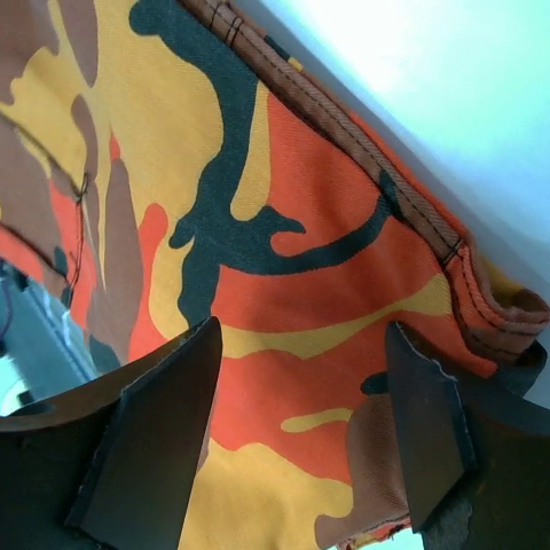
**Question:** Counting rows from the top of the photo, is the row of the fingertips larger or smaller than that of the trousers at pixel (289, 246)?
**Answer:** Larger

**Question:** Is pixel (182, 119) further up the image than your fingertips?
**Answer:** Yes

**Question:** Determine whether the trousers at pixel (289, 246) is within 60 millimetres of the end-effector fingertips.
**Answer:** Yes

